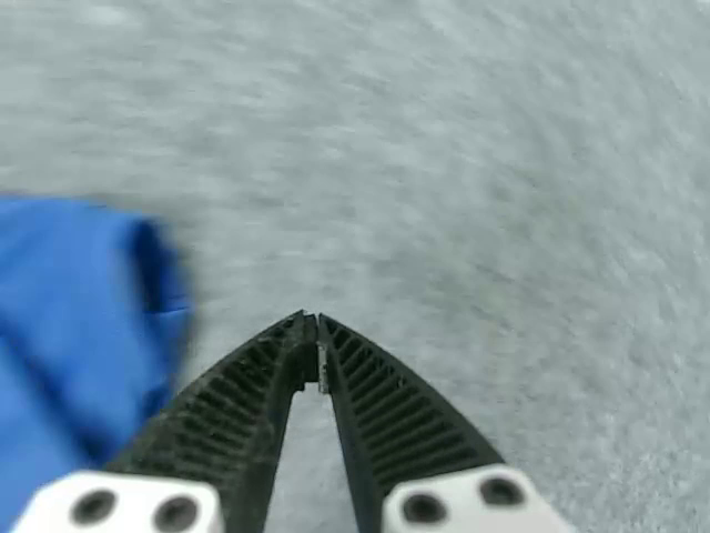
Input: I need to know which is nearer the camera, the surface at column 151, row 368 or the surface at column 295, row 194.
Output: The surface at column 151, row 368.
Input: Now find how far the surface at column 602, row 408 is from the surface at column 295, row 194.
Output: 0.179 m.
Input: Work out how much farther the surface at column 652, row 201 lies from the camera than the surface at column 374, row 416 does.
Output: 0.162 m.
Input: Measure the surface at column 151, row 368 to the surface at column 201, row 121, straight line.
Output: 0.095 m.
